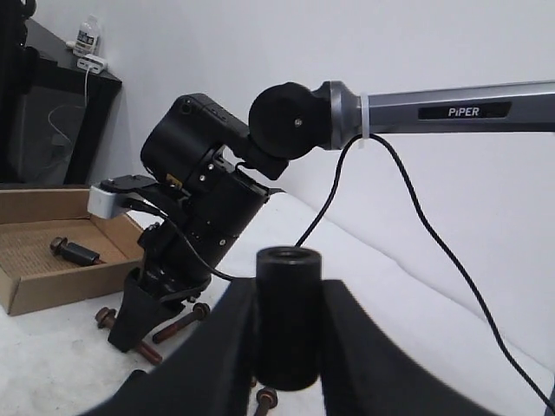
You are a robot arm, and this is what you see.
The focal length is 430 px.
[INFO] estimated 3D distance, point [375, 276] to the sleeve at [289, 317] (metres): 0.68
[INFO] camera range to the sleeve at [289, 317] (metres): 0.10
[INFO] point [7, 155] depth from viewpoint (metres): 1.86
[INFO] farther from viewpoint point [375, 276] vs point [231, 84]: point [231, 84]
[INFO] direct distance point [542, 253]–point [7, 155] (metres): 1.99
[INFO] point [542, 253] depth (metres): 0.67
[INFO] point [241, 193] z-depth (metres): 0.35
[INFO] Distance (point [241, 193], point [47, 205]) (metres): 0.29
